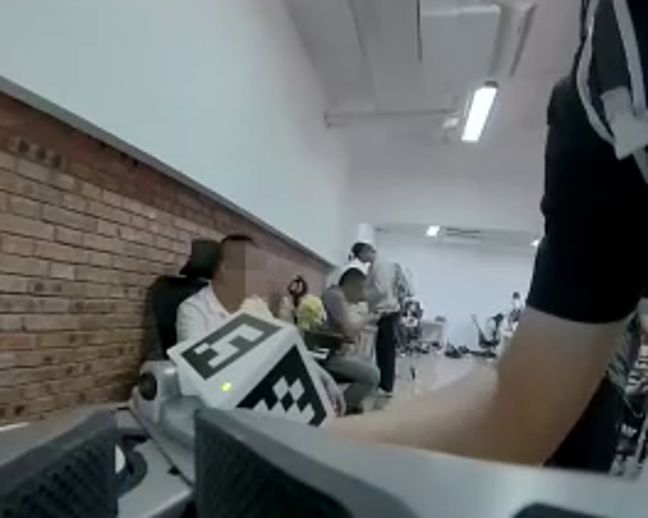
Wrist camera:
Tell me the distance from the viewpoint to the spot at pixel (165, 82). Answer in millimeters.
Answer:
Roughly 1164 mm
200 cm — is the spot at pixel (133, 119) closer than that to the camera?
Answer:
Yes
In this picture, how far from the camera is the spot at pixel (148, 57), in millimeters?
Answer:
Roughly 1056 mm
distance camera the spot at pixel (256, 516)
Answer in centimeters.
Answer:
Roughly 8.6 cm
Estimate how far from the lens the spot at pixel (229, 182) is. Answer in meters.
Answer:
Roughly 1.766 m
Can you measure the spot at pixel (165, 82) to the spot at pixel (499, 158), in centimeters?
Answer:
Roughly 469.3 cm
